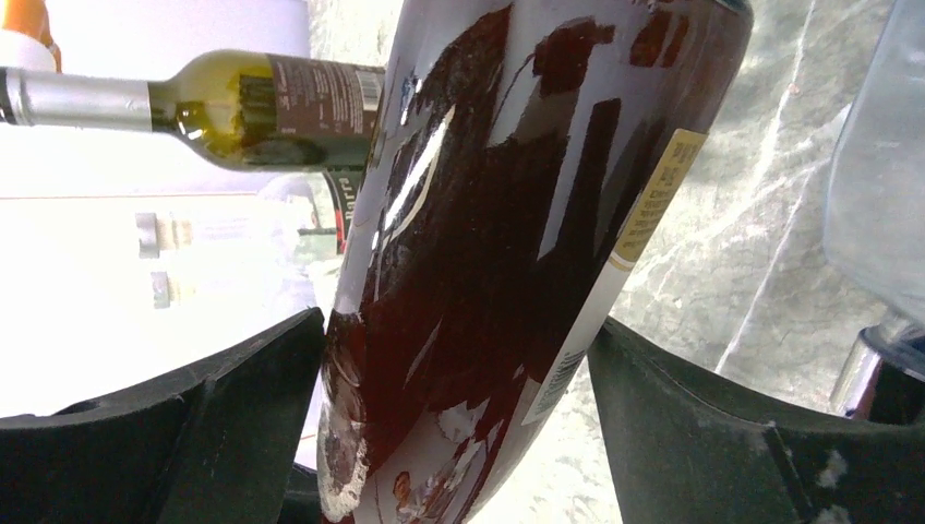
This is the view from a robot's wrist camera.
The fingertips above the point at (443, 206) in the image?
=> No.
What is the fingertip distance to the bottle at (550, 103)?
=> 0.087 m.
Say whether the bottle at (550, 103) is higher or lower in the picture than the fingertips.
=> Higher.
